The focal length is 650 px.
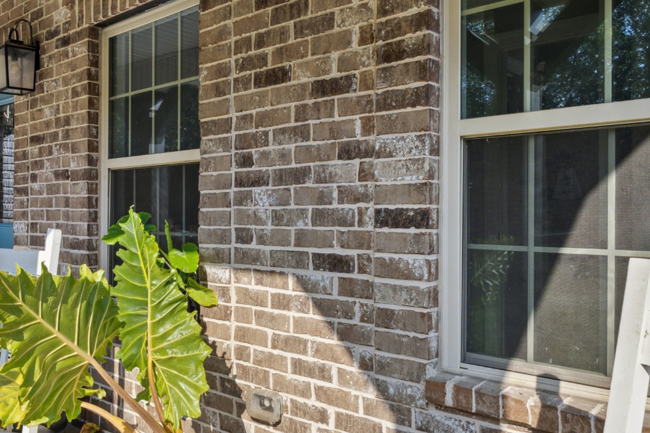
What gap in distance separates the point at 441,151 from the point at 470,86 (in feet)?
0.68

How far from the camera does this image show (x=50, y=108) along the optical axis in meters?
3.46

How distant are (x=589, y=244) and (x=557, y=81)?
45 centimetres

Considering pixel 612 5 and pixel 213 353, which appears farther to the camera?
pixel 213 353

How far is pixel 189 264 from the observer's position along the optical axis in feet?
8.00

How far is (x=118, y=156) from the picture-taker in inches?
128

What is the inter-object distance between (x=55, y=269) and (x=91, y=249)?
2.70 ft

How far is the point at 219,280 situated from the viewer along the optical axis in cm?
256

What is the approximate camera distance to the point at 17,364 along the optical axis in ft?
5.57

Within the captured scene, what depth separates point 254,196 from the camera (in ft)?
8.02

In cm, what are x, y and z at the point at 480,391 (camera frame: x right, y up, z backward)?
(41, -47, -187)

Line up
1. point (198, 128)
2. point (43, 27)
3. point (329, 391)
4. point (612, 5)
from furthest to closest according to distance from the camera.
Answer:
point (43, 27), point (198, 128), point (329, 391), point (612, 5)

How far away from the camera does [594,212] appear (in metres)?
1.85

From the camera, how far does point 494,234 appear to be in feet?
6.61

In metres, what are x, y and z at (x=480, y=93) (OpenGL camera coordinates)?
(0.44, 0.36, -2.03)

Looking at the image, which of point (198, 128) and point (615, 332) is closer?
point (615, 332)

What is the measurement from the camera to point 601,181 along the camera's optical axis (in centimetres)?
184

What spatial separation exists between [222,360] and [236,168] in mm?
760

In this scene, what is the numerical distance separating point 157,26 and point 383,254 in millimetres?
1738

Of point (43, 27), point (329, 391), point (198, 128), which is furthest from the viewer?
point (43, 27)

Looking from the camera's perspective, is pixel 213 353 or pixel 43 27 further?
pixel 43 27

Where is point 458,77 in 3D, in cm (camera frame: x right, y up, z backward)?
(38, 42, -206)

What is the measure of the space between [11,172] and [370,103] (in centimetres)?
324
